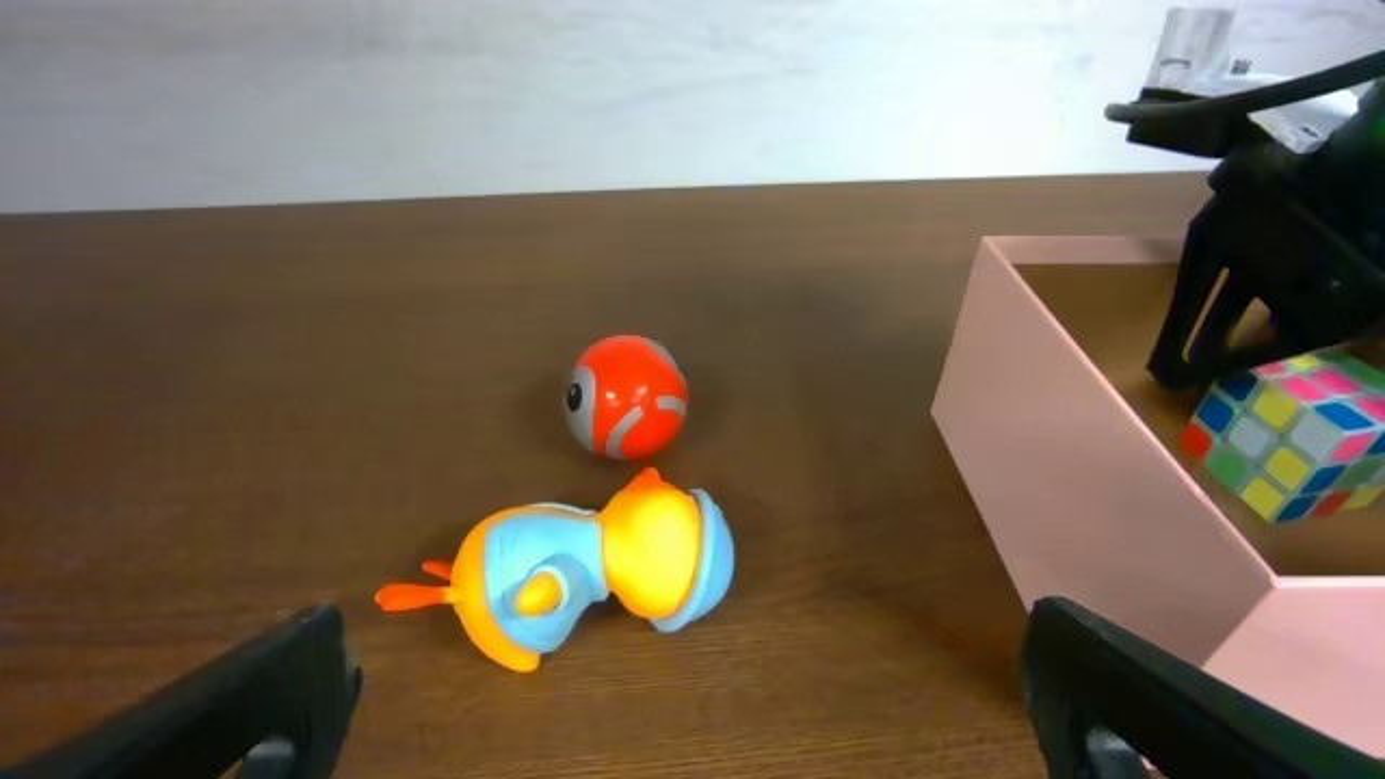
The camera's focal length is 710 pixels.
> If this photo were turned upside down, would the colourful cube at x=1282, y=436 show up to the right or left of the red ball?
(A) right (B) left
B
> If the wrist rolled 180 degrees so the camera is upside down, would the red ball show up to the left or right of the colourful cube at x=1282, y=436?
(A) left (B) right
B
